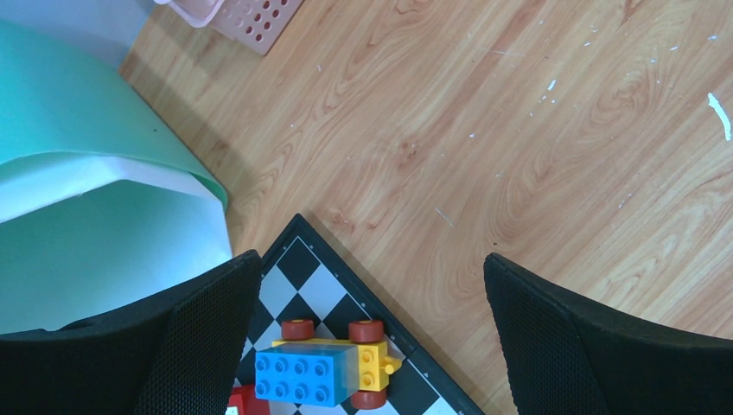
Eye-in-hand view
Prompt: How far ahead of the fingertips is the teal bin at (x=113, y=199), measured along the gripper's pointing direction?
Response: 0.215 meters

Prompt: How far should you strafe to line up with the pink basket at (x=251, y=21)?
Response: left: 0.125 meters

Prompt: If I wanted my jaws lined up with the teal bin, how far would I slide sideways?
Response: left: 0.322 meters

Prompt: How much more forward travel do the fingers need to be level with the pink basket?
Response: 0.294 meters

Prompt: Estimate depth: the toy brick car.
Response: 0.245 meters

